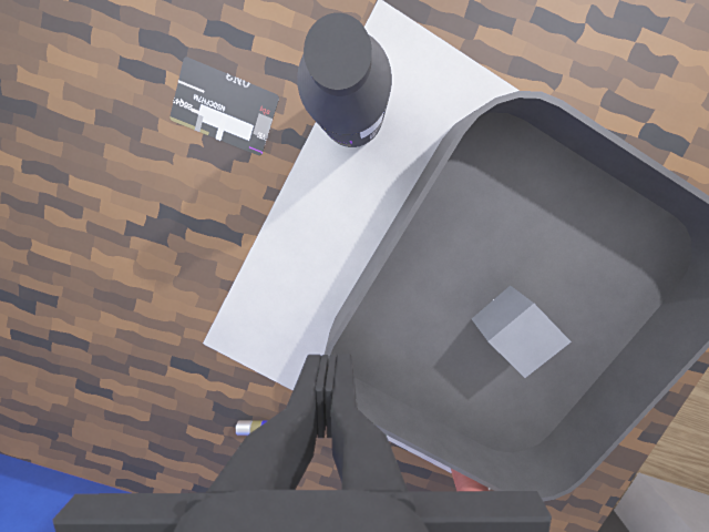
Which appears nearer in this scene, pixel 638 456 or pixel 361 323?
pixel 361 323

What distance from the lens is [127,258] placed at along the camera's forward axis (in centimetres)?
34.0

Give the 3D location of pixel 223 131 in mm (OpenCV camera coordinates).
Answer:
(-116, -119, 307)

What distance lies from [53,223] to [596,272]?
518 mm

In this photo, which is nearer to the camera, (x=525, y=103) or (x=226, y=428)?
(x=525, y=103)

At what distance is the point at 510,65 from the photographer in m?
0.287

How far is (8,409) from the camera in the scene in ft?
1.275

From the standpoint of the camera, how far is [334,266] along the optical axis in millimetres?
334

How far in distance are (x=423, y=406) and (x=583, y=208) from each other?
0.244m

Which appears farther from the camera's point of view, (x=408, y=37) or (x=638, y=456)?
(x=638, y=456)

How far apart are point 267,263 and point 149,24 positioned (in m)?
0.222

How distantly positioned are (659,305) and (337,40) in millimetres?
372

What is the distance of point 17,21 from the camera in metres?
0.292

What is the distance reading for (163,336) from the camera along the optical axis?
1.179ft

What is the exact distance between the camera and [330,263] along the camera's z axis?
0.333 metres

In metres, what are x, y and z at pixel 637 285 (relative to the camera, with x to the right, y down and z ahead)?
(0.265, 0.018, 0.324)

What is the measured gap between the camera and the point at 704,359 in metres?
0.344

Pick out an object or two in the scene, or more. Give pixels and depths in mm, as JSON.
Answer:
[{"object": "bottle", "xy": [342, 74], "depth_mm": 153}, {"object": "card", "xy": [223, 106], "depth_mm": 302}, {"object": "bin", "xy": [555, 246], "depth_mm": 318}, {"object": "block", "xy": [520, 331], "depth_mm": 288}]
